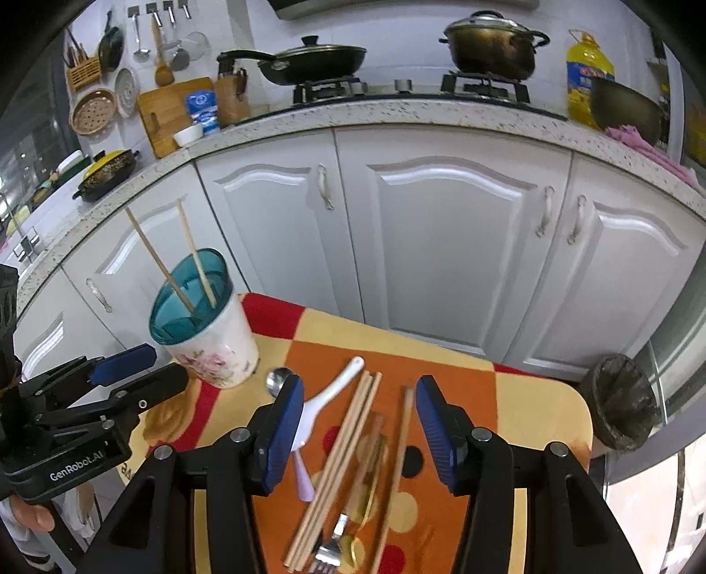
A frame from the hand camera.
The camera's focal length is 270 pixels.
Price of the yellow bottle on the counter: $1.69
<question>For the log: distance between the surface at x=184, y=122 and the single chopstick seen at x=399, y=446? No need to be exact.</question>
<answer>115 cm</answer>
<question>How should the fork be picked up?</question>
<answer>By the handle, not the tines</answer>
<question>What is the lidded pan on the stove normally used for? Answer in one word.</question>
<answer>Cooking</answer>
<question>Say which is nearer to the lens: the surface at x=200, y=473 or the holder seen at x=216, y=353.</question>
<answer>the surface at x=200, y=473</answer>
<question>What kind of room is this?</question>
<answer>It is a kitchen with white cabinets.</answer>
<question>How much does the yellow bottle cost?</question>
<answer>It costs $1.69</answer>
